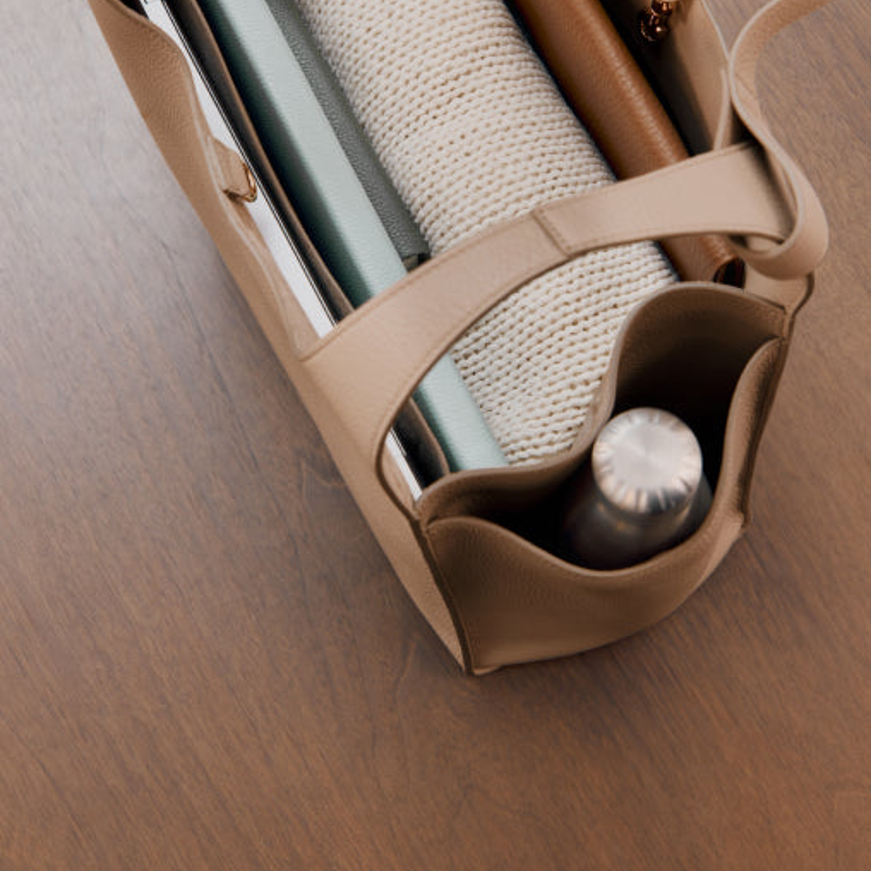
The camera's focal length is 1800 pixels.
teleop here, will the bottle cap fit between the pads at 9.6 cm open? yes
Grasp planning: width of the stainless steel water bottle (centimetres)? ~6.2 cm
